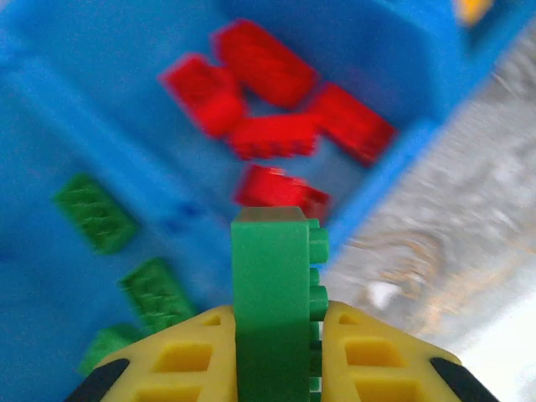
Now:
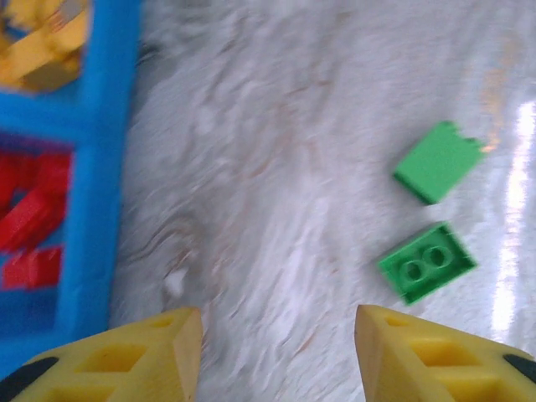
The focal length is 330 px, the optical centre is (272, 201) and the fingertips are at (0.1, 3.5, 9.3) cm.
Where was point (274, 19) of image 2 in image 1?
out of view
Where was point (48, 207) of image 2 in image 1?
[310, 139]
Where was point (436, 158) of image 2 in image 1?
out of view
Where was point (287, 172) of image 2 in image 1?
out of view
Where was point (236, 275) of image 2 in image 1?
[451, 328]
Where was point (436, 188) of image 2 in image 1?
out of view
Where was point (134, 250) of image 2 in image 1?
[357, 235]
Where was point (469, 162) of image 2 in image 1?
out of view
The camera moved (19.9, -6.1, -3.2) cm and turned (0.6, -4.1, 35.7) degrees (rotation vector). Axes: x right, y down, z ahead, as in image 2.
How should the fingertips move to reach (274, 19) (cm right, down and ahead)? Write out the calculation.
Match in image 1: out of view, so can't triangulate
Depth ≈ 25.4 cm
Right of the camera = (x − centre x) × depth / focal length = (274 − 272) × 25.4 / 330 = 0.2 cm
Down from the camera = (y − centre y) × depth / focal length = (19 − 201) × 25.4 / 330 = -14.0 cm
From the fingertips = (right, down, depth) − fingertips = (0.2, -14.0, 25.4) − (0.1, 3.5, 9.3) = (0.1, -17.5, 16.1) cm
Between the fingers? no
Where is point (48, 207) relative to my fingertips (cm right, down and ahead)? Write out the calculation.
Match in image 1: (310, 139)
Lens distortion: small
Without the rotation = (310, 139) rotated by (-0.6, 4.1, -35.7) degrees = (290, 124)
Disparity in x = 290 − 48 = 242 px
Pixels from centre = 290 − 272 = 18 px
Depth = (focal length × move right − pixels from centre × move ahead) / disparity = (330 × 19.9 − 18 × (-3.2)) / 242 = (6567 − (-57.6)) / 242 = 6624.6 / 242 = 27.4 cm
Right of the camera ≈ -18.9 cm
Down from the camera ≈ 0.5 cm
From the fingertips = (right, down, depth) − fingertips = (-18.9, 0.5, 27.4) − (0.1, 3.5, 9.3) = (-19.0, -3.0, 18.1) cm
Between the fingers? no
